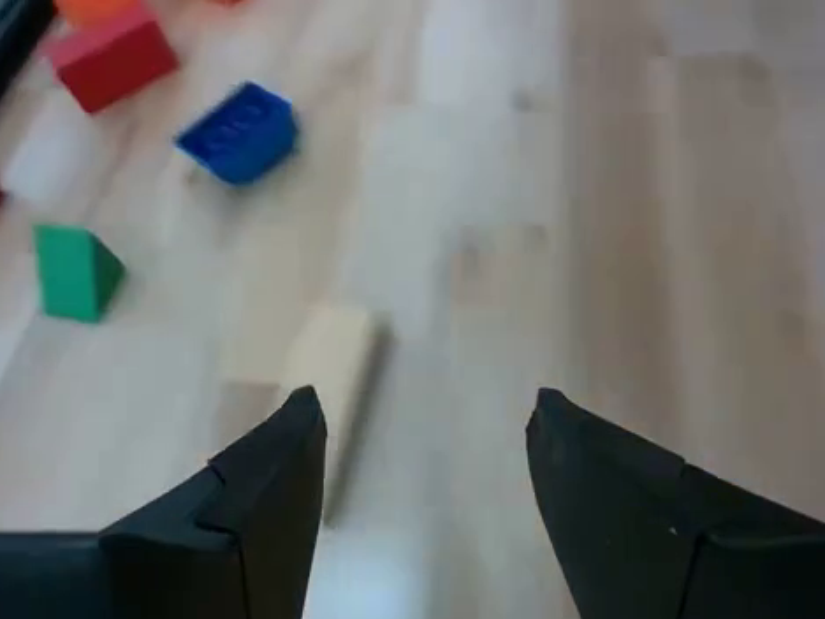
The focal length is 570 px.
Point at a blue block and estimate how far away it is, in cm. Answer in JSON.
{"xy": [238, 139], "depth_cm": 25.2}
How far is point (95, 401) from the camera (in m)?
0.22
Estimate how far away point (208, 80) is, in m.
0.31
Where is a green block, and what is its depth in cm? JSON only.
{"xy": [78, 264], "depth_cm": 23.3}
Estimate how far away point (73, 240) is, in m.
0.23
